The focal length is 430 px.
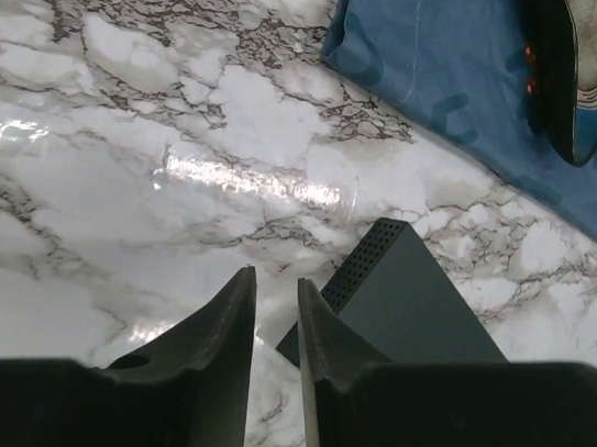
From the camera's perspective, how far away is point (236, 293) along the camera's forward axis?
0.12 m

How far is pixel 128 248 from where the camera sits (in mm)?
188

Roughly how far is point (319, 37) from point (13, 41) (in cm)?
13.6

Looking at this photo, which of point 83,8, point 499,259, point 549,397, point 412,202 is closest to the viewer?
point 549,397

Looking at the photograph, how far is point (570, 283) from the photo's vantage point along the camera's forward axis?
15.00 inches

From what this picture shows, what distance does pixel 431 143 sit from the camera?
27.3 centimetres

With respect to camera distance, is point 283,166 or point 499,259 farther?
point 499,259

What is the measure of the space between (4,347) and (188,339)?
0.12 metres

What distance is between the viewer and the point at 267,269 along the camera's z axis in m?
0.23

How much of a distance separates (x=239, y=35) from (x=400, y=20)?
9.3 centimetres

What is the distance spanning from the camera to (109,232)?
18.3 centimetres

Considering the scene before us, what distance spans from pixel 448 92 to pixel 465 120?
21 millimetres

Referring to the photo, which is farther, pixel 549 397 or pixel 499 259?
pixel 499 259

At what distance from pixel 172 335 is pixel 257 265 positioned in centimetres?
12.7

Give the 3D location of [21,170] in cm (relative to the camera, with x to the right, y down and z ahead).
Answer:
(-10.7, -2.1, 16.5)

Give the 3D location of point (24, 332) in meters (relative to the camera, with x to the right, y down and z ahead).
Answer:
(-0.112, 0.044, 0.171)

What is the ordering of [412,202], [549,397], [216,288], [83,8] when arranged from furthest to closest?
[412,202], [216,288], [83,8], [549,397]

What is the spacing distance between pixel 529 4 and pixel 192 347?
0.31 meters

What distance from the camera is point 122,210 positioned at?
18.5cm

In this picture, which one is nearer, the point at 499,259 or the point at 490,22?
the point at 490,22

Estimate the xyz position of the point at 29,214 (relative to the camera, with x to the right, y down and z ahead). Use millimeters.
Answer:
(-107, -4, 168)

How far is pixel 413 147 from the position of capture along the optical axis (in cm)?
26.6

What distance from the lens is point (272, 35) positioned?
21.1 cm
